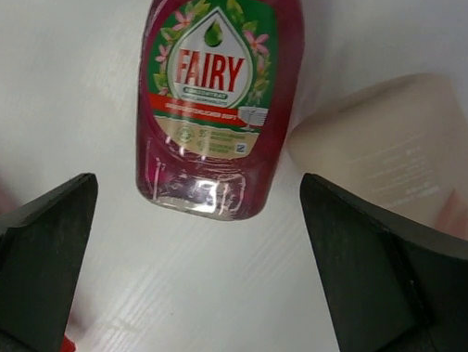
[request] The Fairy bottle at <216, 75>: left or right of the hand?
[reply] That's right.
